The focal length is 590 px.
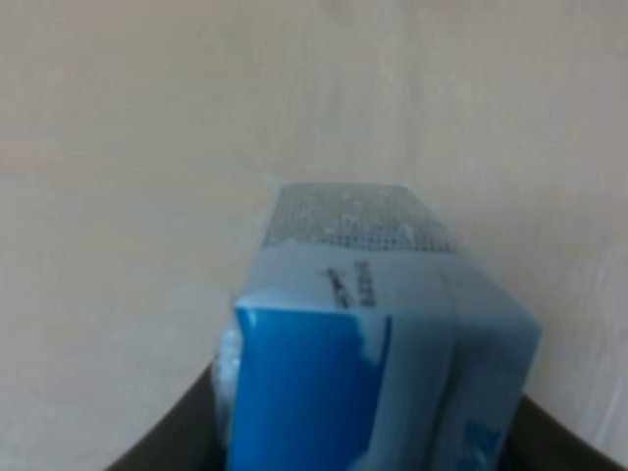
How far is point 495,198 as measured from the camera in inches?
12.27

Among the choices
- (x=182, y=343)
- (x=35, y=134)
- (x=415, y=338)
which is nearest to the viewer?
(x=415, y=338)

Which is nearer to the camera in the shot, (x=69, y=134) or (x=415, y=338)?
(x=415, y=338)

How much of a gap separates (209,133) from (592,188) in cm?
20.1

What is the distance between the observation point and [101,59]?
0.267 metres

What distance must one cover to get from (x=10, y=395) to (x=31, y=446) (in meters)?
0.029

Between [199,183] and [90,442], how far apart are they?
0.144m

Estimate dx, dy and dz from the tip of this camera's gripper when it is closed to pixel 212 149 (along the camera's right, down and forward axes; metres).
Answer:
(-0.054, -0.073, 0.160)

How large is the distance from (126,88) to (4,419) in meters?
0.173

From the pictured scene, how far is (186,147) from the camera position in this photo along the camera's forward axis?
0.281 meters

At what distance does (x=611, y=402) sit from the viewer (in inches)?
13.74

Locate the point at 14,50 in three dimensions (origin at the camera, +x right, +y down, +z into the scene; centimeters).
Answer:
(-13.3, -8.2, 26.1)

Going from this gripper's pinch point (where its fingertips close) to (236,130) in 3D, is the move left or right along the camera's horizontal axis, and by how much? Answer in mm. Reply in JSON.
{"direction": "left", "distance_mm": 43}

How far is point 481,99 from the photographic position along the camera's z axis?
0.299 meters

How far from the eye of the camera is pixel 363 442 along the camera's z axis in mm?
72

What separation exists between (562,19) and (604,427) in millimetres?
230

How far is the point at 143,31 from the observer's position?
10.53 inches

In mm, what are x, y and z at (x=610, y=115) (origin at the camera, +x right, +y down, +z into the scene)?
(151, -64, 311)

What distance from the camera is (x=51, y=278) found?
28.5 centimetres

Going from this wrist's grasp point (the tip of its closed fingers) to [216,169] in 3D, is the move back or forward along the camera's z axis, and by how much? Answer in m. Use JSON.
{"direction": "forward", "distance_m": 0.162}

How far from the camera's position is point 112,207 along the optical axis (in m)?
0.282

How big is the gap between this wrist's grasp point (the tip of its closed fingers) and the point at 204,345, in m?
0.192

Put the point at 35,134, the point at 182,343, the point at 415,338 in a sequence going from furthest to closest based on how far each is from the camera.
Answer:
the point at 182,343
the point at 35,134
the point at 415,338

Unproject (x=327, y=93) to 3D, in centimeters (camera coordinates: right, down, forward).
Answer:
(0.4, -7.0, 28.6)

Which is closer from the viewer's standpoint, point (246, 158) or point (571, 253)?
point (246, 158)

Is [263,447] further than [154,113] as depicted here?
No
